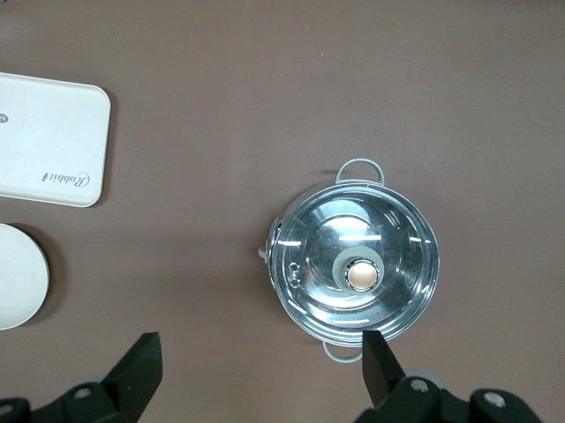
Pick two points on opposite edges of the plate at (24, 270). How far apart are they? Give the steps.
True size ~ 16.2 cm
Edge pixels: (24, 233), (24, 322)
Size in the image = 322 - 233 = 89 px
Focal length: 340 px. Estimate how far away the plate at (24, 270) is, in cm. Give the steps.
Depth = focal length * true size / size in the image = 340 * 16.2 / 89 = 61.9 cm
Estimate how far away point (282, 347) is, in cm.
63.9
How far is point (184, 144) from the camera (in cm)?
61.7
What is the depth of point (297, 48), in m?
0.602
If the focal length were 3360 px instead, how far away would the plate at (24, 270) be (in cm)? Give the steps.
Depth = focal length * true size / size in the image = 3360 * 16.2 / 89 = 611.6 cm
